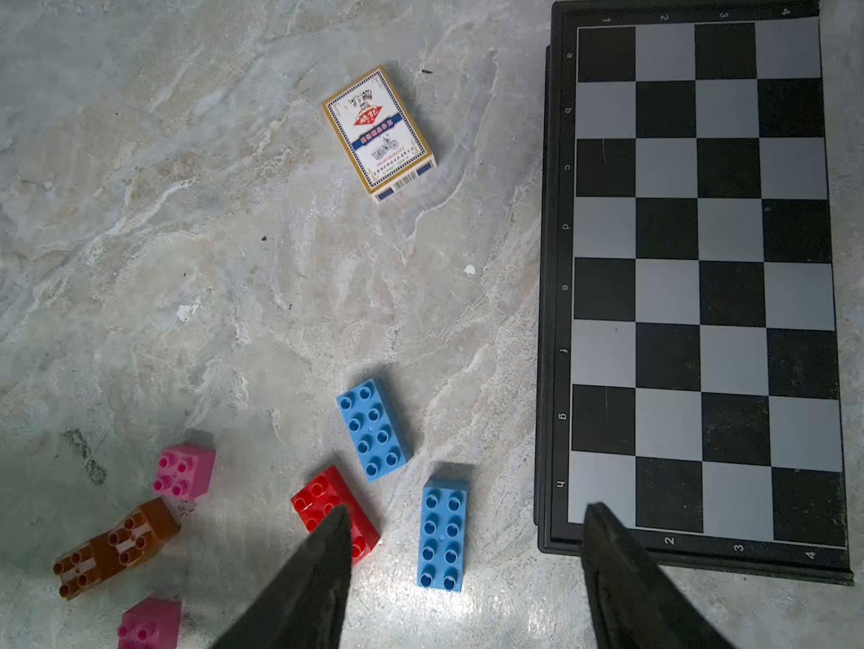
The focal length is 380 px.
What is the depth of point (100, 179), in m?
0.334
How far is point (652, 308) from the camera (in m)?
0.242
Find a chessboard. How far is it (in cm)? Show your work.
Position in the image: (690, 394)
Edges: (541, 300), (832, 287)
Size in pixels = √((832 − 541)² + (300 − 287)²) = 291 px
Physical size ≈ 17.9 cm
Distance from the camera = focal length × physical size ÷ size in pixels = 380 × 17.9 ÷ 291 = 23.4 cm
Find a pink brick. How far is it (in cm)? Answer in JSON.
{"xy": [185, 464], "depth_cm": 28.5}
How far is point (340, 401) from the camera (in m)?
0.273
